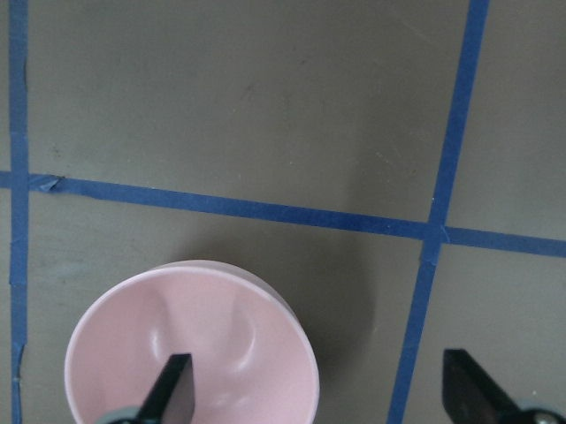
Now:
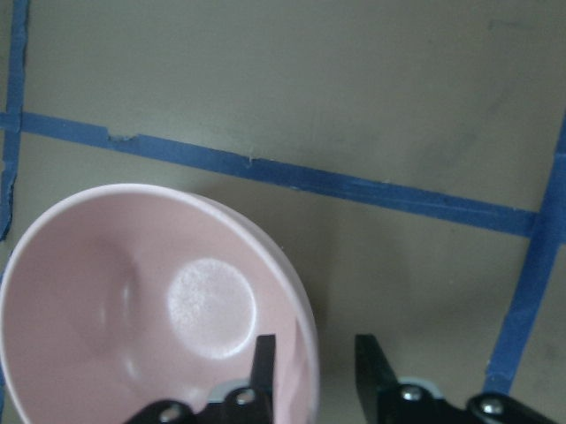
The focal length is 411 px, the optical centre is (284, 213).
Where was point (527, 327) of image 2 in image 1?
[25, 248]
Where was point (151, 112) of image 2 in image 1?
out of view
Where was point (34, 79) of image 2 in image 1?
out of view
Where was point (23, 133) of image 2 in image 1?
out of view
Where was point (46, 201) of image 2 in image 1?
out of view
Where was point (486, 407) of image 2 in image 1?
on the gripper
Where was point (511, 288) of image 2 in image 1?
[8, 223]
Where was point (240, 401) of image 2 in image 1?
on the gripper
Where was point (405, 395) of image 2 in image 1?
on the gripper
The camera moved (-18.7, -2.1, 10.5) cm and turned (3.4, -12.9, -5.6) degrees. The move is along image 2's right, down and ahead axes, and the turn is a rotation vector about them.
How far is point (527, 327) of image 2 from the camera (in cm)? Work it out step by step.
In image 1: (25, 248)
Lens distortion: small
Without the rotation = (25, 248) rotated by (-3.4, 12.9, 5.6) degrees = (136, 249)
Parallax in x = 136 - 527 = -391 px
Pixels from centre = 136 - 284 = -148 px
Depth = (focal length × move right - pixels from centre × move ahead) / parallax = (411 × (-18.7) - (-148) × 10.5) / (-391) = (-7685.7 - (-1554)) / (-391) = -6131.7 / (-391) = 15.7 cm
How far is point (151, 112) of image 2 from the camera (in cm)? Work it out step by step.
In image 1: out of view, so can't triangulate
Depth ≈ 18.2 cm
